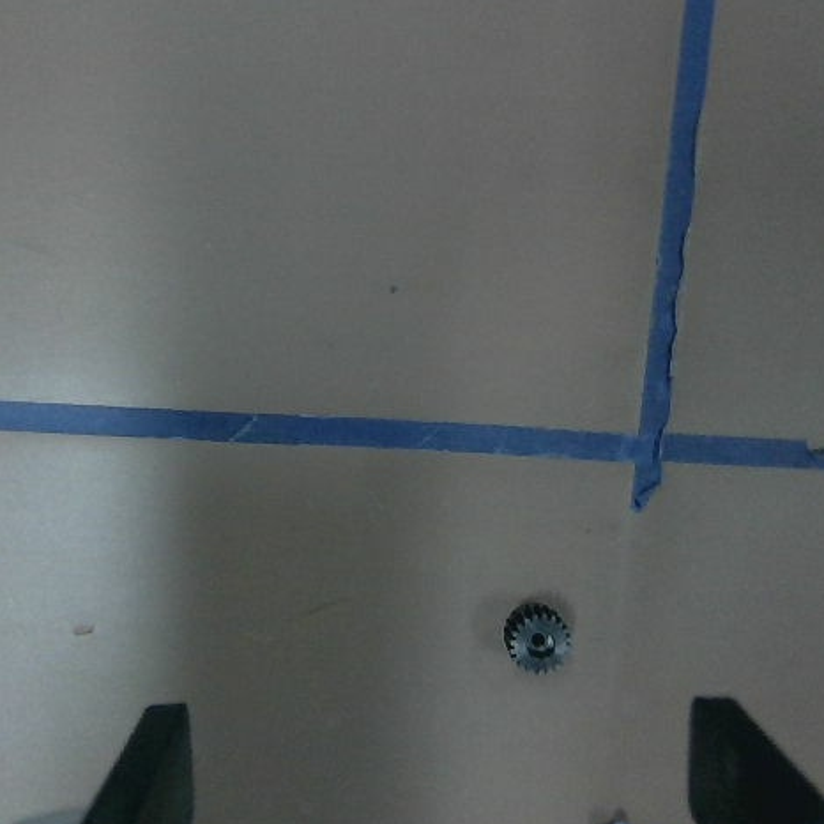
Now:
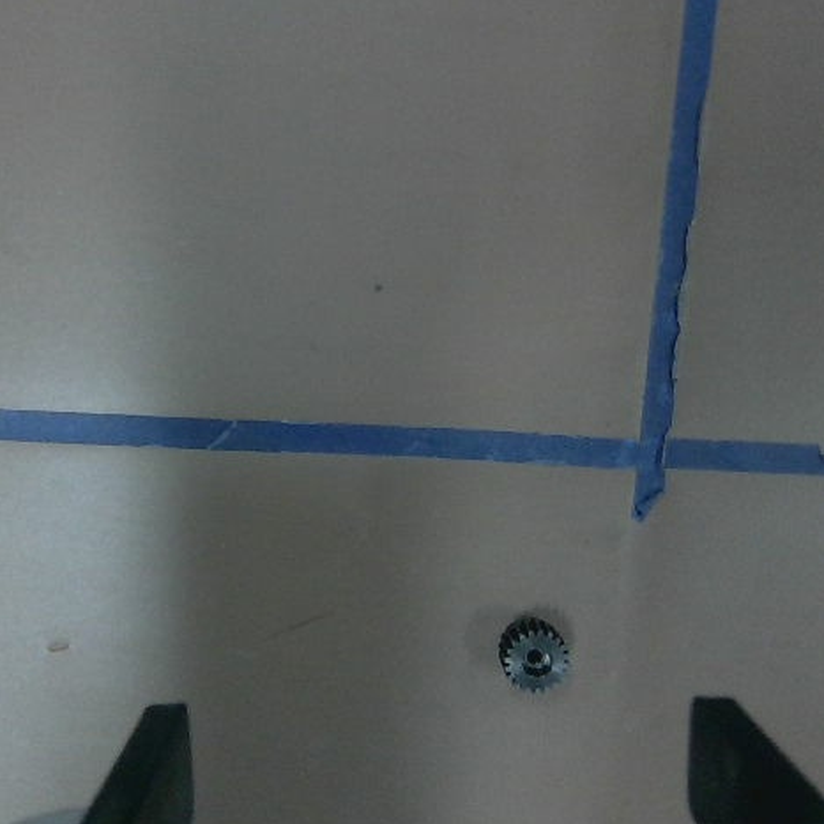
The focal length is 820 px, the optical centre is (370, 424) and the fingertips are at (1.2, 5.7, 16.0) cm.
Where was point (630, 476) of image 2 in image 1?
[629, 469]
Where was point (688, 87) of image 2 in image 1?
[685, 101]
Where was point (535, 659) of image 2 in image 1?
[538, 642]
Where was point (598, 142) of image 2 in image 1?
[600, 152]
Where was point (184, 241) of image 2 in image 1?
[203, 241]
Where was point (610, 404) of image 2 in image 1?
[611, 400]
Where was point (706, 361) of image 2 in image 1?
[701, 360]
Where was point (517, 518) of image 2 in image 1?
[522, 509]
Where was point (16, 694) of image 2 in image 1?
[42, 676]
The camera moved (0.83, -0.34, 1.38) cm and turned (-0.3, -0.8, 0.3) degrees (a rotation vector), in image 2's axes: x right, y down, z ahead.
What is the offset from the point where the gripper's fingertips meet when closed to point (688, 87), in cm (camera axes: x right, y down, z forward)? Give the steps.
Match in image 1: (685, 101)
Lens distortion: small
Corrected for the turn = (685, 101) rotated by (0.3, 0.8, -0.3) degrees = (697, 93)
Parallax in x = 697 − 688 = 9 px, too small to triangulate
Depth by eye ≈ 25.1 cm
Right of the camera = (x − centre x) × depth / focal length = (688 − 370) × 25.1 / 820 = 9.7 cm
Down from the camera = (y − centre y) × depth / focal length = (87 − 424) × 25.1 / 820 = -10.3 cm
From the fingertips = (right, down, depth) − fingertips = (9.7, -10.3, 25.1) − (1.2, 5.7, 16.0) = (8.5, -16.0, 9.1) cm
Between the fingers? no
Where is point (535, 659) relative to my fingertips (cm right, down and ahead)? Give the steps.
Match in image 1: (538, 642)
Lens distortion: small
Corrected for the turn = (538, 642) rotated by (0.3, 0.8, -0.3) degrees = (551, 637)
Parallax in y = 637 − 659 = -22 px
Pixels from centre = 637 − 424 = 213 px
Depth = (focal length × move down − pixels from centre × move ahead) / parallax = (820 × (-0.34) − 213 × 1.38) / (-22) = (-278.8 − 293.94) / (-22) = -572.74 / (-22) = 26.0 cm
Right of the camera = (x − centre x) × depth / focal length = (535 − 370) × 26.0 / 820 = 5.2 cm
Down from the camera = (y − centre y) × depth / focal length = (659 − 424) × 26.0 / 820 = 7.5 cm
From the fingertips = (right, down, depth) − fingertips = (5.2, 7.5, 26.0) − (1.2, 5.7, 16.0) = (4.0, 1.8, 10.0) cm
Between the fingers? no
